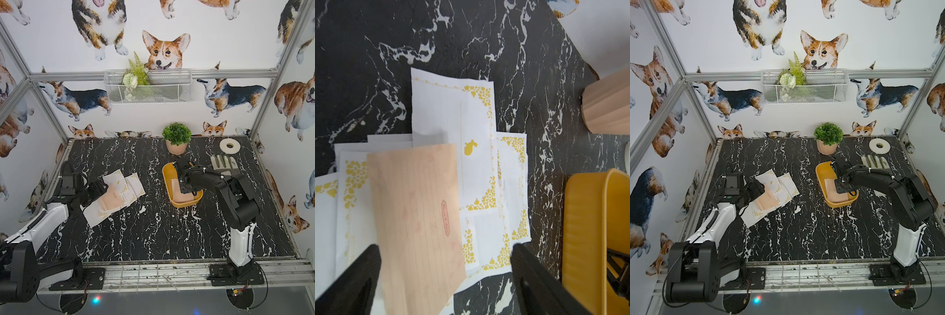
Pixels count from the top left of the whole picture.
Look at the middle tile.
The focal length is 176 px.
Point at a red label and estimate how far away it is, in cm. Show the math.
Pixel: (445, 218)
Edges: (442, 199), (448, 235)
Span in pixels = √((448 - 442)² + (235 - 199)²) = 36 px
Actual span ≈ 3.5 cm
Distance = focal length · actual span / span in pixels = 176 · 3.5 / 36 = 17.1 cm
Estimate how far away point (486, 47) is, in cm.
24.2
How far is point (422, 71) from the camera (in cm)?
17.4
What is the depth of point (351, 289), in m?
0.07
